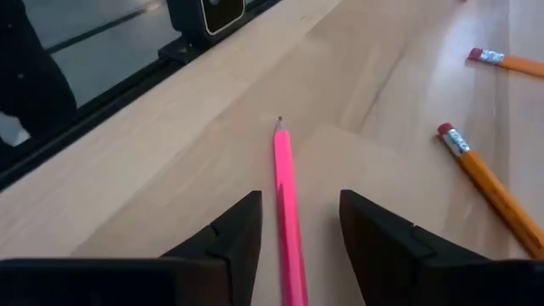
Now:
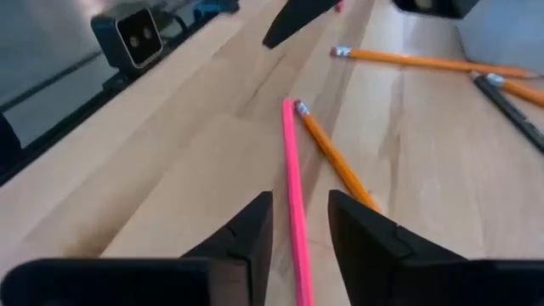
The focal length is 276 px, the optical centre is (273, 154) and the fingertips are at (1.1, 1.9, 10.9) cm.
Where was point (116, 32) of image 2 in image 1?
out of view
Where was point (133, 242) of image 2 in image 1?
out of view
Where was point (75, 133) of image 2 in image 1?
[125, 113]
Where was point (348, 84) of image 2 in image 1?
[508, 109]
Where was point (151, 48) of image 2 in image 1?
[229, 10]
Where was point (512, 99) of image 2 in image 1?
out of view
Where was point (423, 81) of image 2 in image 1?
out of view
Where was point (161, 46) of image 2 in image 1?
[242, 9]
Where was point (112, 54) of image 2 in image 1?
[180, 12]
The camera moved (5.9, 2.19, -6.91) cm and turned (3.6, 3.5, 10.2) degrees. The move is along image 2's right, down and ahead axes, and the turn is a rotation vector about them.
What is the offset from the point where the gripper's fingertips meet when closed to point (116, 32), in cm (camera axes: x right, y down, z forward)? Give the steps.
Same point in image 1: out of view, so can't triangulate
Depth by eye ≈ 22.1 cm
Right of the camera ≈ -12.7 cm
Down from the camera ≈ -9.9 cm
From the fingertips = (right, down, depth) − fingertips = (-12.7, -9.9, 22.1) − (1.1, 1.9, 10.9) = (-13.8, -11.8, 11.2) cm
Would the fingertips close on that exact spot? no
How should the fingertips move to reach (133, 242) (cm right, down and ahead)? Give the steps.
Same point in image 1: out of view, so can't triangulate
Depth by eye ≈ 14.6 cm
Right of the camera = (x − centre x) × depth ÷ focal length = (133 − 273) × 14.6 ÷ 276 = -7.4 cm
Down from the camera = (y − centre y) × depth ÷ focal length = (242 − 154) × 14.6 ÷ 276 = 4.7 cm
From the fingertips = (right, down, depth) − fingertips = (-7.4, 4.7, 14.6) − (1.1, 1.9, 10.9) = (-8.5, 2.8, 3.7) cm
Would the fingertips close on that exact spot? no
